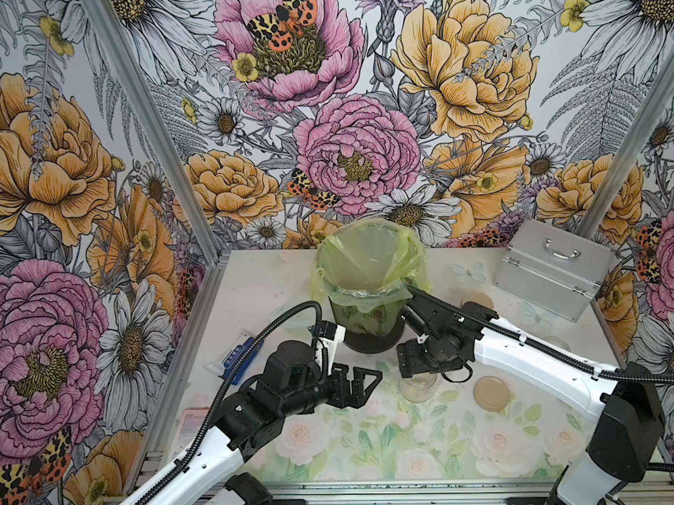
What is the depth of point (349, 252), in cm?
92.5
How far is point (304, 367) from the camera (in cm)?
56.8
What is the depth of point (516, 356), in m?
0.521
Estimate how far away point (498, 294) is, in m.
1.149
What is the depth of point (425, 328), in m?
0.651
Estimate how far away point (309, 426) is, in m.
0.872
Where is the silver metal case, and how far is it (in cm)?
(559, 270), 98.4 cm
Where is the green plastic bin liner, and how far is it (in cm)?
(370, 265), 94.1 cm
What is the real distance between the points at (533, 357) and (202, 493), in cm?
47.1
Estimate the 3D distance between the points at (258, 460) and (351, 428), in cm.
21.2
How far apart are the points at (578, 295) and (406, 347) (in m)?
0.535
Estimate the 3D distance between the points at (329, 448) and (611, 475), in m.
0.558
